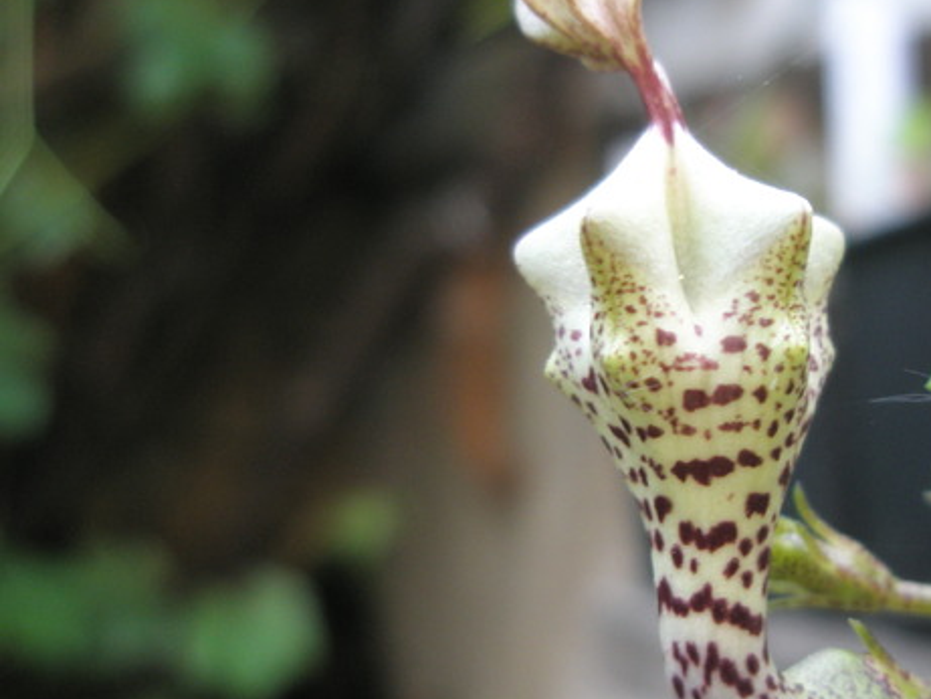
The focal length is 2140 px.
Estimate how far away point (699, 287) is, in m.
0.11
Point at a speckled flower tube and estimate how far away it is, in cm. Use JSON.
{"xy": [697, 386], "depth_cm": 11.2}
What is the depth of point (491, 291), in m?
0.52
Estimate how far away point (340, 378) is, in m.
0.52
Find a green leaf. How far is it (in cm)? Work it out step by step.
Location: (253, 637)
Endpoints: (190, 683), (312, 592)
Apparent size = √((312 - 190)² + (683 - 592)²) = 152 px
Actual size ≈ 3.1 cm
Distance from the camera = focal length × actual size / apparent size = 2140 × 3.1 / 152 = 43.6 cm
